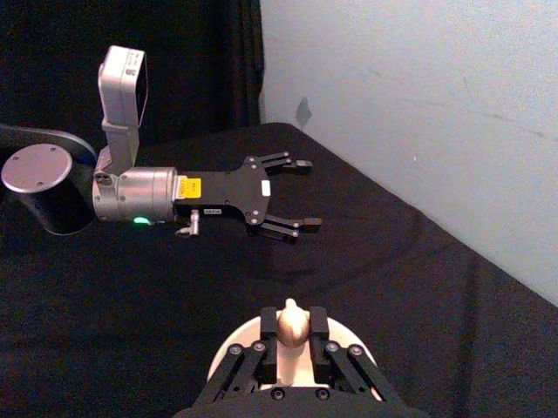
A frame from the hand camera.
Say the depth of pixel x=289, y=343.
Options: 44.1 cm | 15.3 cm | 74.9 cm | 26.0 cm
15.3 cm
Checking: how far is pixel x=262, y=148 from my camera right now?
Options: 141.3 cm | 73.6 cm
73.6 cm
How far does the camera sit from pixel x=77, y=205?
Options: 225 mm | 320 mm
320 mm
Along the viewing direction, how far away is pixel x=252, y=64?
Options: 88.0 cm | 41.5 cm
88.0 cm
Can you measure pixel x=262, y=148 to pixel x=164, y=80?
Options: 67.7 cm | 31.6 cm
31.6 cm
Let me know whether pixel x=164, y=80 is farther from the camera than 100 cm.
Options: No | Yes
No
